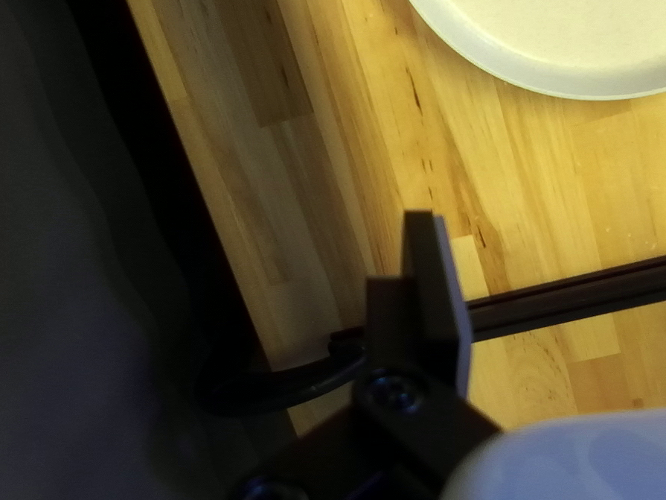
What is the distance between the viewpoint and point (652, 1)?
16.59 inches

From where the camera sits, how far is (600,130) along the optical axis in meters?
0.451

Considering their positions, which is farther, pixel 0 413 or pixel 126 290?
pixel 126 290

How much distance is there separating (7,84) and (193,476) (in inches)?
12.37

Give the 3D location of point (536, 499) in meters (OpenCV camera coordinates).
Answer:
(0.018, 0.022, 0.071)

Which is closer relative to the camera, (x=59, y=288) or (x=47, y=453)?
(x=47, y=453)

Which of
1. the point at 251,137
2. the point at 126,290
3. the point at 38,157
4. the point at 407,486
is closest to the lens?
the point at 407,486

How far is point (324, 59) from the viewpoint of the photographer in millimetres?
453

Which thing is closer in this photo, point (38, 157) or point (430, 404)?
point (430, 404)

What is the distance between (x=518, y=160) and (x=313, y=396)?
196 mm

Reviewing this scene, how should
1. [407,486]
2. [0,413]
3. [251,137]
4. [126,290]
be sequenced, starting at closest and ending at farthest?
[407,486] → [0,413] → [251,137] → [126,290]

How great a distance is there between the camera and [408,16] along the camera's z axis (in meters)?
0.439

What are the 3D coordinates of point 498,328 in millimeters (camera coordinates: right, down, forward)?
(104, 49, 496)

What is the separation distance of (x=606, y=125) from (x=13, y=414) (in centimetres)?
37.1

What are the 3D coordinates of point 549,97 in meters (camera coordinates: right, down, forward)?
(0.123, -0.087, 0.447)

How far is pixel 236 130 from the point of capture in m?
0.475

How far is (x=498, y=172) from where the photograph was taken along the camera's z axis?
0.467 meters

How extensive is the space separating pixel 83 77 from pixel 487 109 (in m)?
0.319

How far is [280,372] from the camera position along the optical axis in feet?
1.728

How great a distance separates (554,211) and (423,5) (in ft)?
0.478

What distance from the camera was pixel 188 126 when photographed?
0.477 meters

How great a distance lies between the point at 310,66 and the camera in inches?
17.95

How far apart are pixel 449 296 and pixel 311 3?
35.8 centimetres
